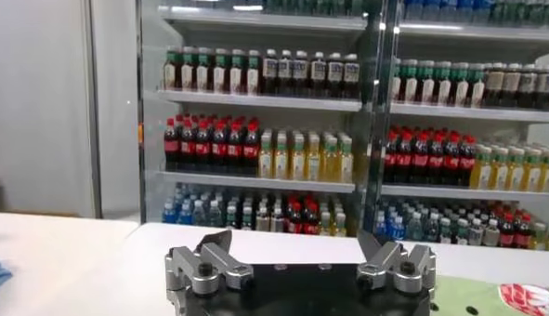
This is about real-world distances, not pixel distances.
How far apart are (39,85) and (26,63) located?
0.142 meters

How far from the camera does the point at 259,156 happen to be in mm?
1372

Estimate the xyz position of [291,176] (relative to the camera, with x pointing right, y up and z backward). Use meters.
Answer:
(0.076, -0.082, -1.384)

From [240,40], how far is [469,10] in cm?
105.5

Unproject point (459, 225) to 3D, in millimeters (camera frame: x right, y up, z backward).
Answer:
(842, -307, -1372)

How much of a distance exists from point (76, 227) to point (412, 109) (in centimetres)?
126.2

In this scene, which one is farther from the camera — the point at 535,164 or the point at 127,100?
the point at 127,100

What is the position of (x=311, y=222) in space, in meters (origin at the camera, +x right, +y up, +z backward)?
(0.169, -0.293, -1.387)

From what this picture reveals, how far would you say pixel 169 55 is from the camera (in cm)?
133.3

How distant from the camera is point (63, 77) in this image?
190.9 cm

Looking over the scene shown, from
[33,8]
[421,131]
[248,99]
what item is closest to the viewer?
[248,99]

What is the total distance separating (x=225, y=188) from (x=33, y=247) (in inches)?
42.08

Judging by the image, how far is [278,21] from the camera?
1.281 m

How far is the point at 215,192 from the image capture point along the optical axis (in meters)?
1.557

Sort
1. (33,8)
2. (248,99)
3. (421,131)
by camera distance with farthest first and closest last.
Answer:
1. (33,8)
2. (421,131)
3. (248,99)

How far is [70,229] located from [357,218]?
105.0cm

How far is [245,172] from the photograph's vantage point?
1383 millimetres

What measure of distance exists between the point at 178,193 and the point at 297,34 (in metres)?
0.967

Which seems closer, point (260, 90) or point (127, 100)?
point (260, 90)

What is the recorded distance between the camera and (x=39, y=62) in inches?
74.73

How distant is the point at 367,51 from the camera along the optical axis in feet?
4.183

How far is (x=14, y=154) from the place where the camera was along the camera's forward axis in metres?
2.015

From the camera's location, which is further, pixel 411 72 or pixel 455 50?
pixel 455 50
